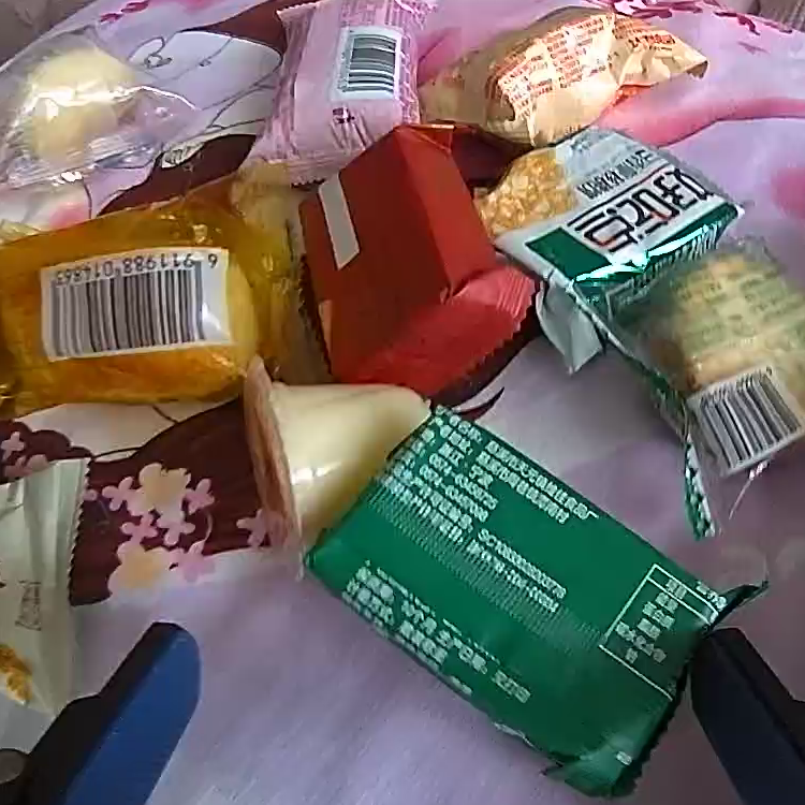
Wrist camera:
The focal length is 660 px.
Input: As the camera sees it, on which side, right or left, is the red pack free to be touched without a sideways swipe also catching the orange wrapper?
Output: right
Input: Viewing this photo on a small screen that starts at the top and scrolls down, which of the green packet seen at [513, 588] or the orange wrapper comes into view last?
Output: the green packet
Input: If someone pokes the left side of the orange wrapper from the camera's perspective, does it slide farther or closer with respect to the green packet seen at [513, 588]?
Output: closer
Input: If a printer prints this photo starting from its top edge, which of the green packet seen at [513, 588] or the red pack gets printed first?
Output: the red pack
